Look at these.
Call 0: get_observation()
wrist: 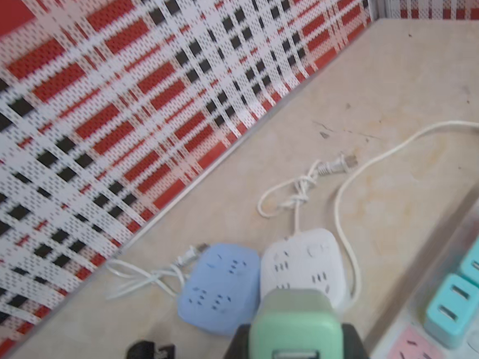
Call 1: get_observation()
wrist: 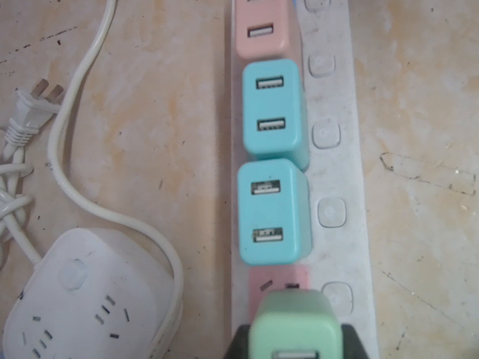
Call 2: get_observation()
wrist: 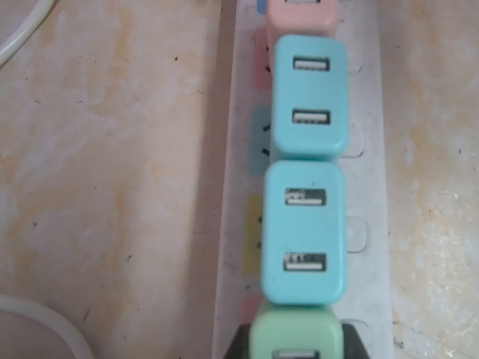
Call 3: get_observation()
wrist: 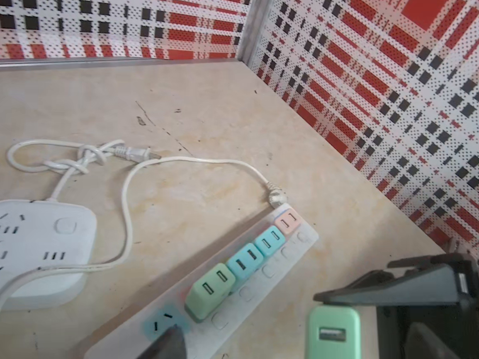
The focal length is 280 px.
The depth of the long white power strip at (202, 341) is 0.29 m.
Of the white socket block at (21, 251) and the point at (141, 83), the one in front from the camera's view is the white socket block at (21, 251).
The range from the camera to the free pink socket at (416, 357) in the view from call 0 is 0.21 m.
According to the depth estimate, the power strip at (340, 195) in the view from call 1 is 0.15 m from the camera.
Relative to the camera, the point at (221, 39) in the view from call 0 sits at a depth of 0.56 m.
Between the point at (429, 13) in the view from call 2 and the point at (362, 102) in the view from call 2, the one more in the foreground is the point at (362, 102) in the view from call 2.
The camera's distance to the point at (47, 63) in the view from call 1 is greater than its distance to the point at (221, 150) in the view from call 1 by 0.09 m.
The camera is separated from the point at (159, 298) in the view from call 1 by 0.18 m.
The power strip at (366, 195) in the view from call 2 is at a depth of 0.12 m.
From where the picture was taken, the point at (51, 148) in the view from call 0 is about 0.49 m away.
